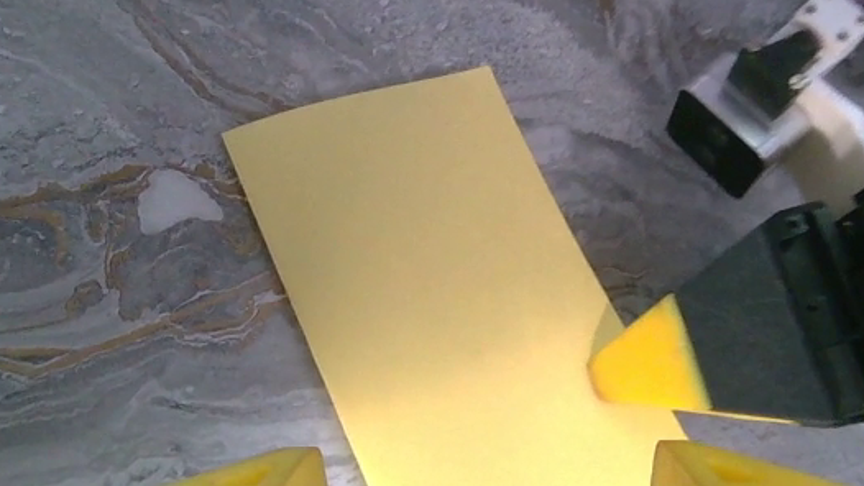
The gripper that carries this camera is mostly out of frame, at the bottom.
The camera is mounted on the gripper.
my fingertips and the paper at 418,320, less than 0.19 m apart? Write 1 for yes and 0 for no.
1
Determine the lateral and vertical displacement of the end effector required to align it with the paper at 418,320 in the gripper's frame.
0.021 m left; 0.041 m down
